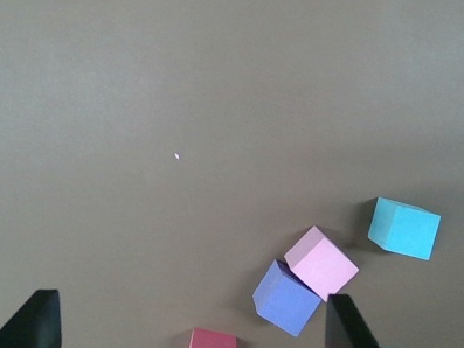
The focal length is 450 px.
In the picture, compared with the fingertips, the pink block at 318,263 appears higher.
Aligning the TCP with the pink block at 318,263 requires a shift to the right.
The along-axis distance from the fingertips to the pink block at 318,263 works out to 39.5 centimeters.
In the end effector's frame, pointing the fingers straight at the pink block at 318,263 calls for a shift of 13.0 centimeters right and 12.1 centimeters down.
